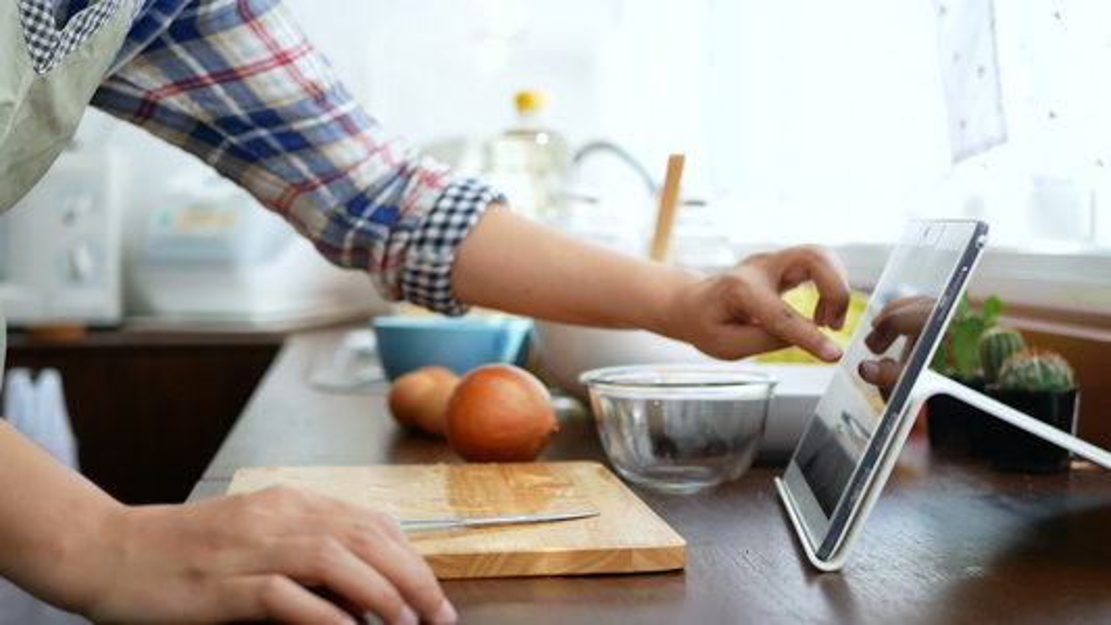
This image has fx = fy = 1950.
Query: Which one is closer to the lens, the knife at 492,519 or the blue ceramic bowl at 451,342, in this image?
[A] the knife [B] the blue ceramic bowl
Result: [A]
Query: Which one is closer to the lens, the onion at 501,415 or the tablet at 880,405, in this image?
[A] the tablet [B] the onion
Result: [A]
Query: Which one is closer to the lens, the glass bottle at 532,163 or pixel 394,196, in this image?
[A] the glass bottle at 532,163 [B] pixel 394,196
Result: [B]
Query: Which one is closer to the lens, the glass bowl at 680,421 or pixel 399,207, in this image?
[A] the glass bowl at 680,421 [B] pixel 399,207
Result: [A]
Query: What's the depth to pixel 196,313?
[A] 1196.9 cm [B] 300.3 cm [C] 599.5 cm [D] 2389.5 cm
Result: [B]
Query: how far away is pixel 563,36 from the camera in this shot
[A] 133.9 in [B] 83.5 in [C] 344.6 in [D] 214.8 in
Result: [A]
